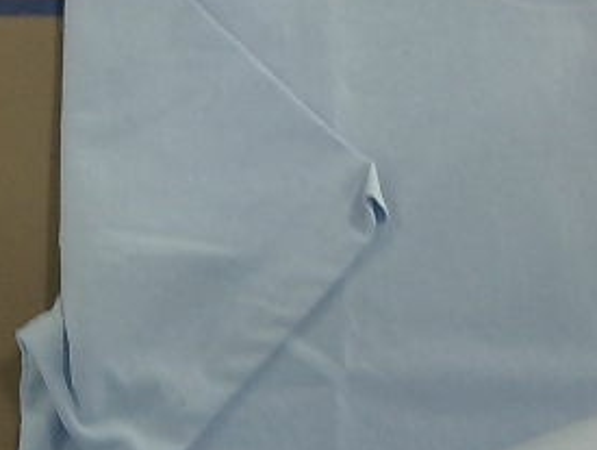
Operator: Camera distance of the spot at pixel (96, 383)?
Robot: The spot at pixel (96, 383) sits about 42.5 cm away.
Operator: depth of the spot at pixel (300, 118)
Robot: Looks like 46.9 cm.
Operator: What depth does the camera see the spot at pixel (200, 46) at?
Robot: Estimated at 46.4 cm.
